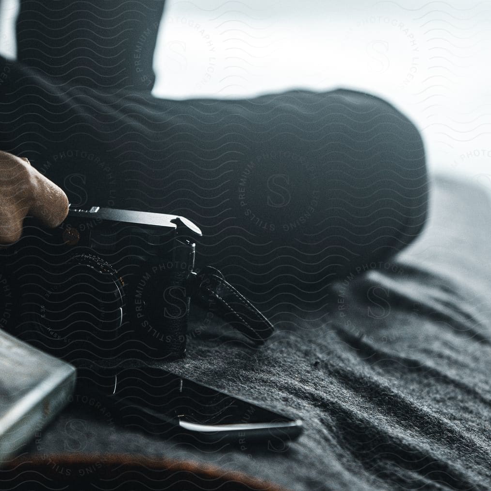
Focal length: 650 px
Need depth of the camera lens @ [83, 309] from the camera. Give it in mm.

approximately 381 mm

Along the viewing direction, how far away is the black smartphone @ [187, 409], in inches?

approximately 14.1 in

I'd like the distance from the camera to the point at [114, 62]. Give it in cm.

approximately 45.9 cm

